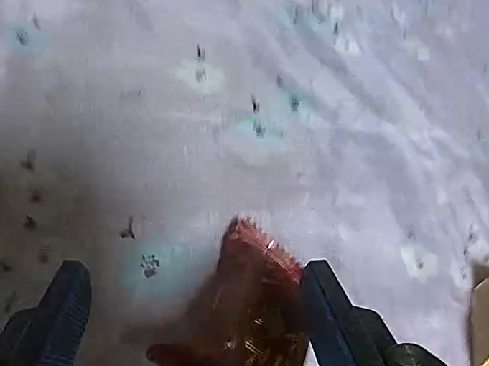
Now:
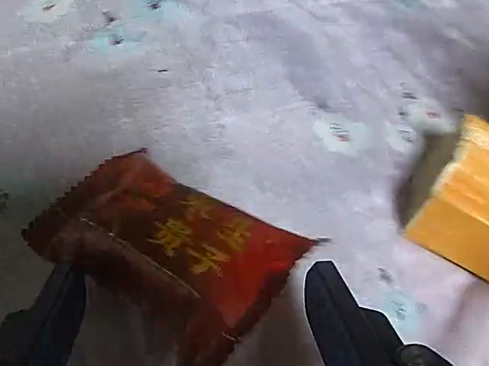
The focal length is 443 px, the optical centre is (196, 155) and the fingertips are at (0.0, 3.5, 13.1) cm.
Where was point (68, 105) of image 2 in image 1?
[219, 187]
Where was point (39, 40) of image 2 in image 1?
[192, 109]
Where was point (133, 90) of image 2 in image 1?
[274, 187]
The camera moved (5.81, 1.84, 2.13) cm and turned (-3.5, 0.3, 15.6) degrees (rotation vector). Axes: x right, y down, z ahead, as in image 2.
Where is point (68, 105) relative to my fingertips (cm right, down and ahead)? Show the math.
Same point in image 1: (219, 187)
Lens distortion: small
Corrected for the turn = (219, 187) rotated by (3.5, -0.3, -15.6) degrees = (221, 153)
Disparity in x = 221 - 68 = 153 px
Pixels from centre = 221 - 196 = 25 px
Depth = (focal length × move right - pixels from centre × move ahead) / disparity = (443 × 5.81 - 25 × 2.13) / 153 = (2573.83 - 53.25) / 153 = 2520.58 / 153 = 16.5 cm
Right of the camera = (x - centre x) × depth / focal length = (68 - 196) × 16.5 / 443 = -4.8 cm
Down from the camera = (y - centre y) × depth / focal length = (105 - 155) × 16.5 / 443 = -1.9 cm
Offset = (right, down, depth) - fingertips = (-4.8, -1.9, 16.5) - (0.0, 3.5, 13.1) = (-4.8, -5.4, 3.4) cm
Between the fingers? no
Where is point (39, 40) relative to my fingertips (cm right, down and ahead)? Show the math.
Same point in image 1: (192, 109)
Lens distortion: too large to triangulate
Estimated depth ≈ 18.1 cm
Right of the camera ≈ -6.9 cm
Down from the camera ≈ -5.0 cm
Offset = (right, down, depth) - fingertips = (-6.9, -5.0, 18.1) - (0.0, 3.5, 13.1) = (-6.9, -8.5, 5.0) cm
Between the fingers? no
